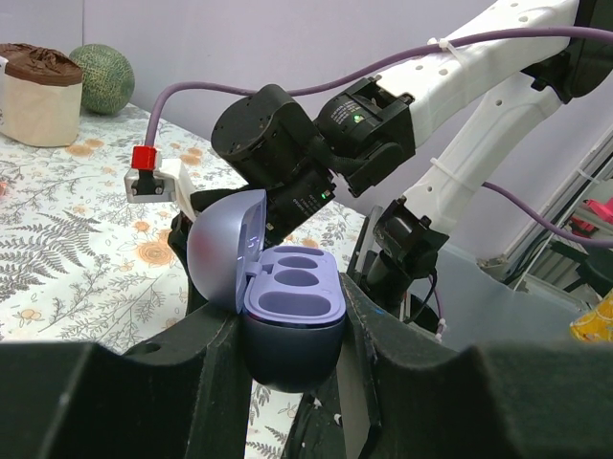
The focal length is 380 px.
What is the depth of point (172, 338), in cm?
7.9
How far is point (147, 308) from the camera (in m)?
0.403
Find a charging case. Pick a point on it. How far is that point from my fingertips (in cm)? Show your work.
Where the fingertips would meet: pixel (295, 278), depth ≈ 14.9 cm
Charging case: pixel (283, 291), depth ≈ 10.0 cm
Ahead = object depth - fingertip depth = 10.0 - 14.9 = -4.9 cm
Right of the fingertips ≈ -0.3 cm
Down from the fingertips ≈ -0.2 cm
Straight-line distance = sqrt(ahead^2 + right^2 + down^2) = sqrt((-4.9)^2 + (-0.3)^2 + (-0.2)^2) = 4.9 cm
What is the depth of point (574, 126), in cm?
64.7
